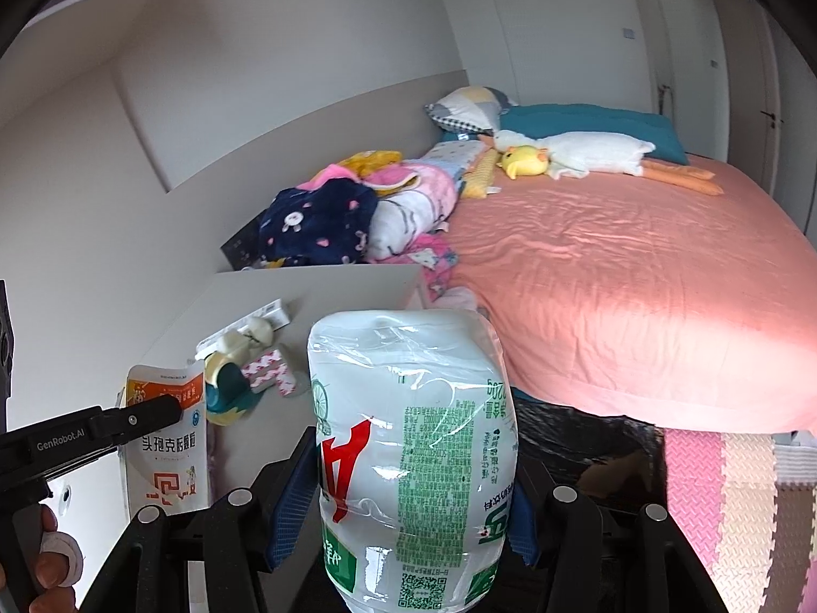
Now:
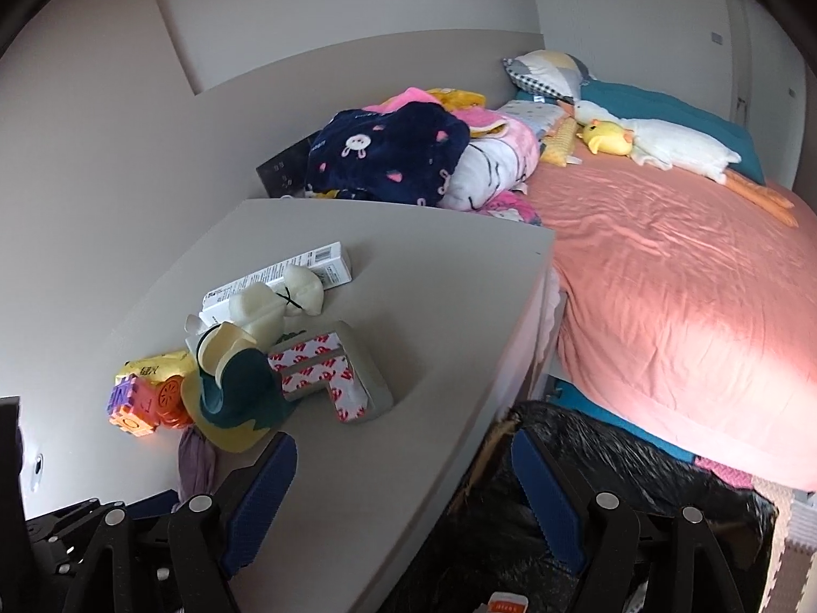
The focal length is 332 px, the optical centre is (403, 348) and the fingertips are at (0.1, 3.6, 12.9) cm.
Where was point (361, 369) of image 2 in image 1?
[291, 365]
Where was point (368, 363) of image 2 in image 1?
[298, 365]
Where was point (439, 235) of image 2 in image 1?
[349, 284]
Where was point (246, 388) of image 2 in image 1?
[230, 390]
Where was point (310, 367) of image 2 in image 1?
[266, 372]
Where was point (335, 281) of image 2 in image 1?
[279, 324]
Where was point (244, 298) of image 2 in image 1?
[225, 338]
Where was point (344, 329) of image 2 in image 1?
[283, 348]
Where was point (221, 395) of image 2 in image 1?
[216, 392]
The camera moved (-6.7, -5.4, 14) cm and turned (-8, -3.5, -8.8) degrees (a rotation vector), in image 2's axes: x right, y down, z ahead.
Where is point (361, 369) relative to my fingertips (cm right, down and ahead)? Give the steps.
Match in image 1: (291, 365)
Lens distortion: small
With the camera's turn undone = (291, 365) rotated by (8, 3.5, 8.8) degrees = (315, 303)
Shift in y = 303 − 369 = -66 px
Pixels from centre = 303 − 348 = -45 px
Depth = (focal length × move down − pixels from centre × move ahead) ÷ shift = (332 × (-5.4) − (-45) × 14) ÷ (-66) = (-1792.8 − (-630)) ÷ (-66) = -1162.8 ÷ (-66) = 17.6 cm
Right of the camera = (x − centre x) × depth ÷ focal length = (361 − 403) × 17.6 ÷ 332 = -2.2 cm
Down from the camera = (y − centre y) × depth ÷ focal length = (369 − 348) × 17.6 ÷ 332 = 1.1 cm
Offset = (right, down, depth) − fingertips = (-2.2, 1.1, 17.6) − (0.1, 3.6, 12.9) = (-2.3, -2.5, 4.7) cm
Is that point where the fingertips would close? no
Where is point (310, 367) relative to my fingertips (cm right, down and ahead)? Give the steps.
Match in image 1: (266, 372)
Lens distortion: small
With the camera's turn undone = (266, 372) rotated by (8, 3.5, 8.8) degrees = (290, 306)
Shift in y = 306 − 367 = -61 px
Pixels from centre = 306 − 348 = -42 px
Depth = (focal length × move down − pixels from centre × move ahead) ÷ shift = (332 × (-5.4) − (-42) × 14) ÷ (-61) = (-1792.8 − (-588)) ÷ (-61) = -1204.8 ÷ (-61) = 19.8 cm
Right of the camera ≈ -5.7 cm
Down from the camera ≈ 1.2 cm
Offset = (right, down, depth) − fingertips = (-5.7, 1.2, 19.8) − (0.1, 3.6, 12.9) = (-5.8, -2.4, 6.9) cm
Is that point where the fingertips would close? no
